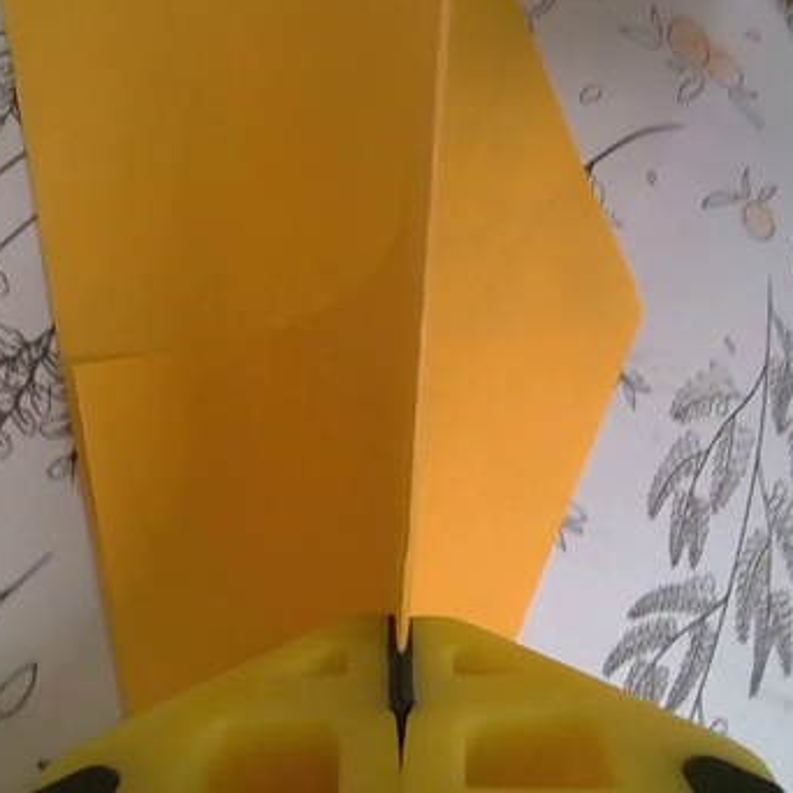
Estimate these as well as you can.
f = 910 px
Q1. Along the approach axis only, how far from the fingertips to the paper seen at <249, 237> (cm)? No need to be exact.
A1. 5 centimetres

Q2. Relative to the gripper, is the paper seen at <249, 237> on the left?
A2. yes

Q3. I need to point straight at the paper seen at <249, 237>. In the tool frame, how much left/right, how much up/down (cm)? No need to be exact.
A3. 2 centimetres left; 3 centimetres up

